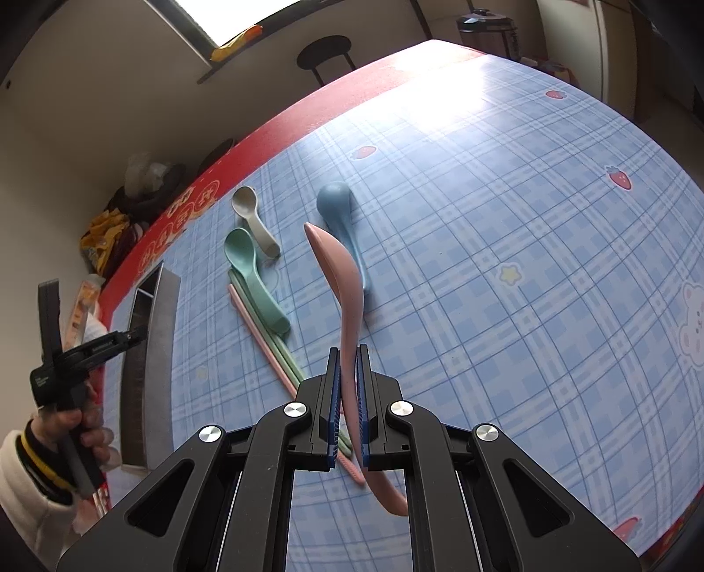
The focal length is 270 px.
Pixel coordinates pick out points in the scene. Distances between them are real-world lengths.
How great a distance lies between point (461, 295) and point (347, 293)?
89 mm

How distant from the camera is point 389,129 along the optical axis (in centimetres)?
27.8

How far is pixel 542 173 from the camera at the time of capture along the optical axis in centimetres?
16.8

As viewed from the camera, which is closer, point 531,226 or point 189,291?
point 531,226

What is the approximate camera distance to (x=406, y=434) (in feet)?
0.230

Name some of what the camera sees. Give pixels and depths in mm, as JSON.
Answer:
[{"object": "pink spoon", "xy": [348, 286], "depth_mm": 115}]

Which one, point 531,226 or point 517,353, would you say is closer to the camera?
point 517,353

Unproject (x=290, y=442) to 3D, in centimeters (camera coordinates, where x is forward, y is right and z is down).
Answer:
(6.8, -1.6, 4.3)

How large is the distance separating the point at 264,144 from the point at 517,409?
512 millimetres

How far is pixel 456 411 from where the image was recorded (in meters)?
0.136

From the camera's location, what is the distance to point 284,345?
8.11 inches

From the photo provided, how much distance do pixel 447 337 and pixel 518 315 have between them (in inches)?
1.88

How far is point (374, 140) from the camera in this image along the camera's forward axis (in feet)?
0.918

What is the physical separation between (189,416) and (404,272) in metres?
0.252

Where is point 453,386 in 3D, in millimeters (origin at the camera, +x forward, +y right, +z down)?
(144, 62, 55)

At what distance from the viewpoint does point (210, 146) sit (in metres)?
1.035

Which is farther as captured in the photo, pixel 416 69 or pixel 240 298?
pixel 416 69

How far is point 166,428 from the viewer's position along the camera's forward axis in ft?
0.737
